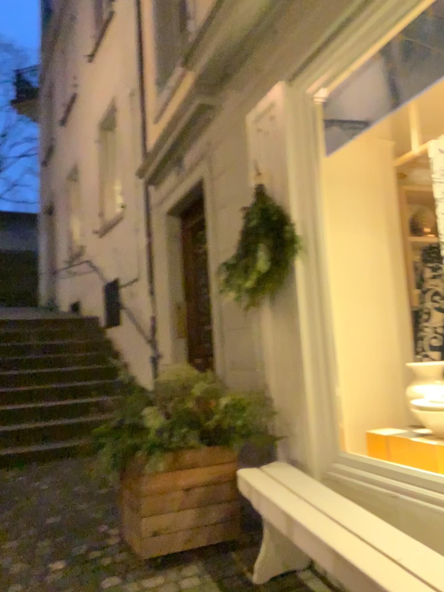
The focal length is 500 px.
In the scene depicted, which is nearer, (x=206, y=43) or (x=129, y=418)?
(x=129, y=418)

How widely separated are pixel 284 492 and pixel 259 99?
2166 millimetres

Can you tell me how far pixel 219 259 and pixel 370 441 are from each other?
1688 millimetres

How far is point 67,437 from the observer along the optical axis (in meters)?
4.74

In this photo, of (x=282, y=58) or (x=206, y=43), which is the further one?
(x=206, y=43)

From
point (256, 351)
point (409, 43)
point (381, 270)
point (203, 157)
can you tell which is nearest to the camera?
point (409, 43)

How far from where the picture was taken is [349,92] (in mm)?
2406

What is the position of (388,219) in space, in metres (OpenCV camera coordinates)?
(0.93, -0.39, 2.77)

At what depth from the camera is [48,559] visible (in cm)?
256

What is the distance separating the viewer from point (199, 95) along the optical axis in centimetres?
349

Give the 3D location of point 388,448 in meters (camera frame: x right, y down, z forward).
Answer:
(0.74, 0.70, 2.18)

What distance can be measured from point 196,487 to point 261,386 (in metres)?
0.76

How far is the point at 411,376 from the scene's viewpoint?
8.62 ft

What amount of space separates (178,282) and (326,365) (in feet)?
8.21

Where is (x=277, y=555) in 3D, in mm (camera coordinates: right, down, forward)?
(266, 1249, 2334)

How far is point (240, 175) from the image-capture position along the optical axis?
321cm

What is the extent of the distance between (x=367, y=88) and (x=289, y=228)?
0.75m

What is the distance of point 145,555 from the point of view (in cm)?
242

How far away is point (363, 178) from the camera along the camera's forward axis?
8.89 ft

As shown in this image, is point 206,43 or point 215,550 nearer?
point 215,550

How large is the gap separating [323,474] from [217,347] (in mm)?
1415

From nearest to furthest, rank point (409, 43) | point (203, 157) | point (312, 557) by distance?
point (312, 557), point (409, 43), point (203, 157)

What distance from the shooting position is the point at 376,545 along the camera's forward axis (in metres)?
1.66
